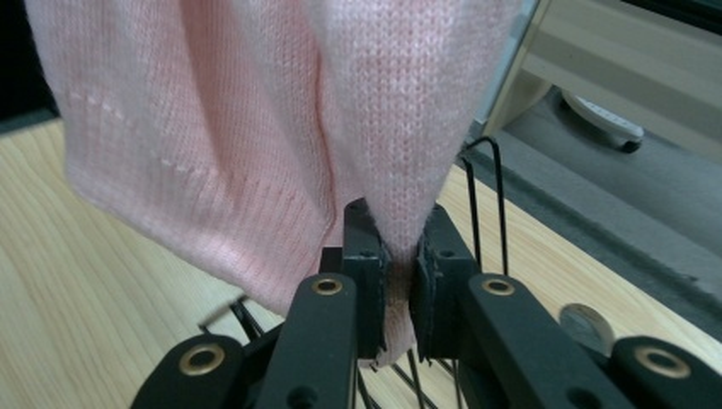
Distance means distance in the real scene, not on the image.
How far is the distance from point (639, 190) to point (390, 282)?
1.680 m

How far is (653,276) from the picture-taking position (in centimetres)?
113.5

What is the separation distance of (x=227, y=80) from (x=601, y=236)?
1393 mm

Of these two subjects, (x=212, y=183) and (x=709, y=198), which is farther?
(x=709, y=198)

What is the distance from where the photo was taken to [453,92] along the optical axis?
0.077 meters

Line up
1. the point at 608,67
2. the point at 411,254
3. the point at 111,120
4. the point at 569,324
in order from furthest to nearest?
the point at 608,67 → the point at 569,324 → the point at 111,120 → the point at 411,254

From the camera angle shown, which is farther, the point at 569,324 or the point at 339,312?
the point at 569,324

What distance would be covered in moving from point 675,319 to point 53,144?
2.163ft

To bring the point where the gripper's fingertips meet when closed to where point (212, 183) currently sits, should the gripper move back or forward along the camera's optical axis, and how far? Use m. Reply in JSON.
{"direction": "forward", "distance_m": 0.039}

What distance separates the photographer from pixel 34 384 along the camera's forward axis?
0.251 meters

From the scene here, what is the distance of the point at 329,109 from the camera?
0.097 m

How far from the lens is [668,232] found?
1265 millimetres

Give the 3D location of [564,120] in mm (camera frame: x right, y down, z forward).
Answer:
(929, -382, 1675)

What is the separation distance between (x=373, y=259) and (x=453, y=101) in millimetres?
38

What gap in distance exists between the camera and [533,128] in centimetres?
160.2

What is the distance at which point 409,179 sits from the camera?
82 mm

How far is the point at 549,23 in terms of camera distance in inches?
45.29

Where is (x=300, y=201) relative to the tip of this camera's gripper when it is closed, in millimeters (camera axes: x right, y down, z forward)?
(-32, -7, 33)

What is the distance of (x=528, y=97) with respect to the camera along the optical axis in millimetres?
1597

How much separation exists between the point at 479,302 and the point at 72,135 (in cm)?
15.6

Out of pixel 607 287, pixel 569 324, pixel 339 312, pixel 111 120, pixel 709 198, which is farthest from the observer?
pixel 709 198

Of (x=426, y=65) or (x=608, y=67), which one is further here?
(x=608, y=67)

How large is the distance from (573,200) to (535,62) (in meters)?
0.501

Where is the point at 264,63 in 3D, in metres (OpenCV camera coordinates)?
(-0.025, -0.037, 0.097)

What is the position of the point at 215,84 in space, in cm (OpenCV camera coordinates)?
(-5.2, -4.3, 13.2)

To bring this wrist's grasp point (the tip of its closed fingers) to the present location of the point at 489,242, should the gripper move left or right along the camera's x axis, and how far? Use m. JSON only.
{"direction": "right", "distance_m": 0.125}

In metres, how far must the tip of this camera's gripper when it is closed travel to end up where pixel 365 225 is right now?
0.020
